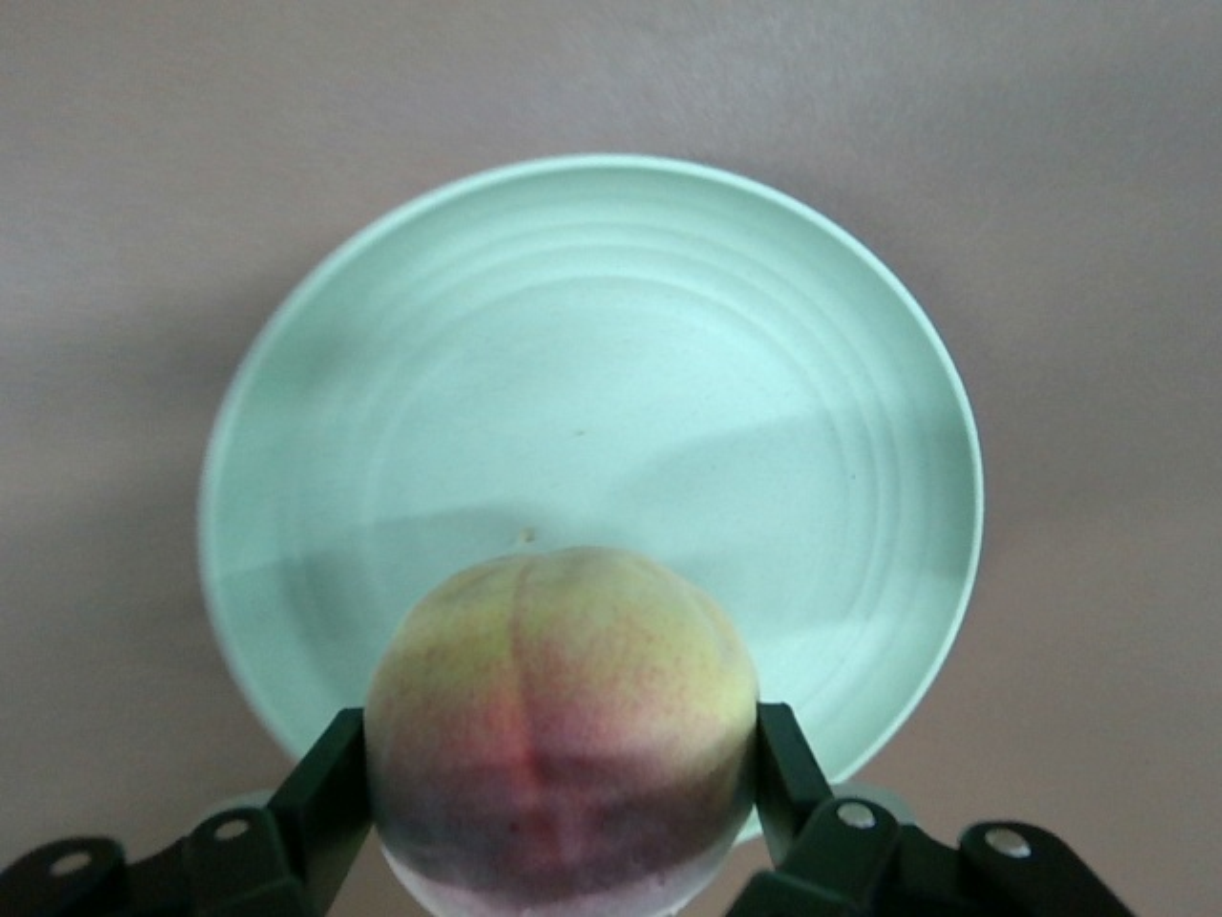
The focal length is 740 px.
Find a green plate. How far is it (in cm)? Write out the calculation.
Location: (625, 352)
Opposite edges: (212, 442), (980, 480)
Apparent size = sqrt((980 - 212)^2 + (480 - 442)^2) = 769 px
True size: about 21.4 cm
Depth = focal length * true size / apparent size = 740 * 21.4 / 769 = 20.6 cm
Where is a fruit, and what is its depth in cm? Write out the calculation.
Location: (562, 705)
Opposite edges: (367, 732), (753, 732)
Apparent size = 753 - 367 = 386 px
True size: about 7.5 cm
Depth = focal length * true size / apparent size = 740 * 7.5 / 386 = 14.4 cm
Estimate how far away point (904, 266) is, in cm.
21.8
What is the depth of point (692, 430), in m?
0.22
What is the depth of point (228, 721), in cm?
24.6
